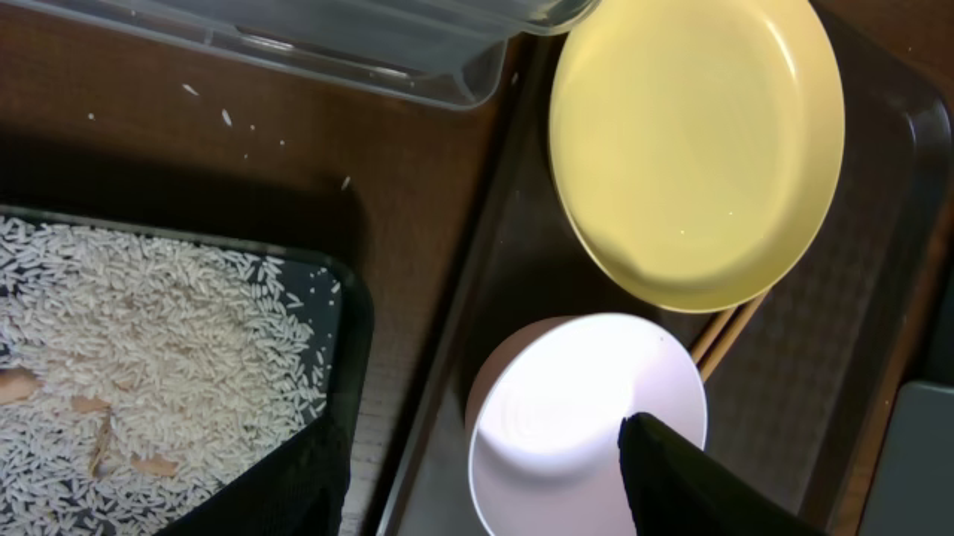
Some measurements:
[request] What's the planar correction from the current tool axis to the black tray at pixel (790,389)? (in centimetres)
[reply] right by 20.3 centimetres, down by 13.7 centimetres
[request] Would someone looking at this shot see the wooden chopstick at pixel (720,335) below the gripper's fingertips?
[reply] no
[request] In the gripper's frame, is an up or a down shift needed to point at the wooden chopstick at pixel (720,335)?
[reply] down
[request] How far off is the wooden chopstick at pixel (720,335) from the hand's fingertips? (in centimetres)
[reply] 24.5 centimetres
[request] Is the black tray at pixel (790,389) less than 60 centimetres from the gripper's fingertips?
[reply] yes
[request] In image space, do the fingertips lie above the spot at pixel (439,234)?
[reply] no
